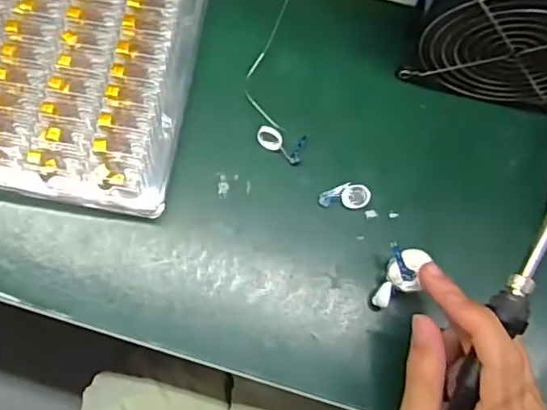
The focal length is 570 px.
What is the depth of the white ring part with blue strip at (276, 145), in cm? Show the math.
Edge pixels: (255, 137), (302, 151)
Physical span ≈ 3.4 cm
Span in pixels = √((302 - 255)² + (151 - 137)²) = 49 px
Distance = focal length · physical span / span in pixels = 570 · 3.4 / 49 = 39.6 cm
